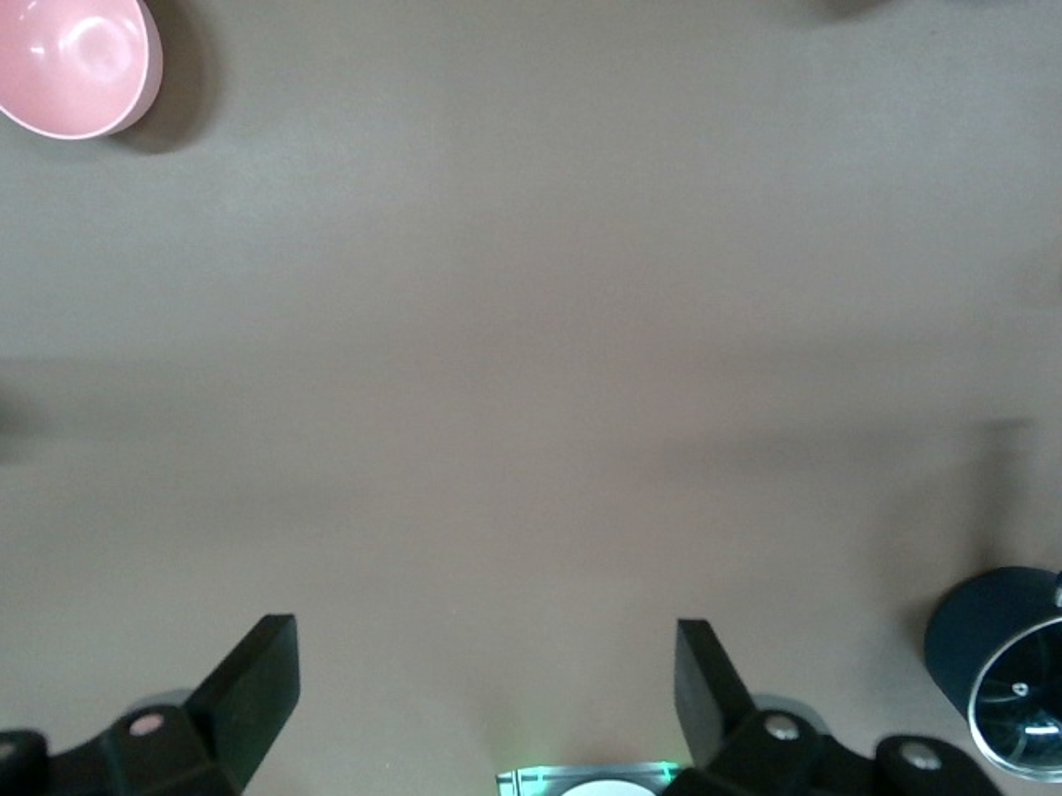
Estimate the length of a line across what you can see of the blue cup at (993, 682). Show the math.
Physical span ≈ 16.3 cm
Opposite edges: (993, 571), (993, 762)
Span in the image = 762 - 571 = 191 px
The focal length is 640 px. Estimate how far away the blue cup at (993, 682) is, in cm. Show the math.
Distance = focal length * physical span / span in the image = 640 * 16.3 / 191 = 54.6 cm
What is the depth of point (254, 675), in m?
0.126
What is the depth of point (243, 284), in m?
0.551
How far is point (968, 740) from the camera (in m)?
0.661
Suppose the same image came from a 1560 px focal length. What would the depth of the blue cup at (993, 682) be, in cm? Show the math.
Distance = focal length * physical span / span in the image = 1560 * 16.3 / 191 = 133.1 cm
